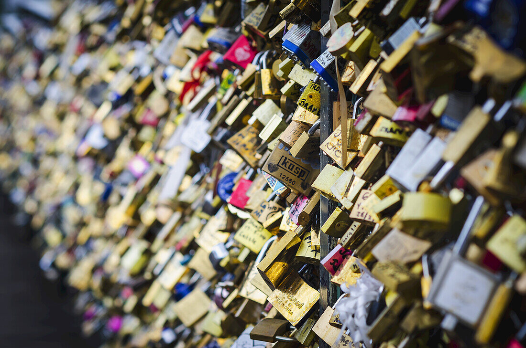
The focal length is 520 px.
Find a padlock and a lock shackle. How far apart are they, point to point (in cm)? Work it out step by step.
Padlock: at (279, 259), depth ≈ 46.2 cm
Lock shackle: at (468, 226), depth ≈ 32.0 cm
Gap in the image plane ≈ 12.1 cm
Depth gap = 46.2 - 32.0 = 14.2 cm
Total distance = sqrt(gap in the image plane^2 + depth gap^2) = sqrt(12.1^2 + 14.2^2) = 18.7 cm
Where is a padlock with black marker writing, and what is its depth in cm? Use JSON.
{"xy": [307, 142], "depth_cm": 45.3}
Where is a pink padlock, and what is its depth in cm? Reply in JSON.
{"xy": [240, 52], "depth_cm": 54.7}
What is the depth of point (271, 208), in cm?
49.1
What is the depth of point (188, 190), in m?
0.670
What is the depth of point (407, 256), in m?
0.349
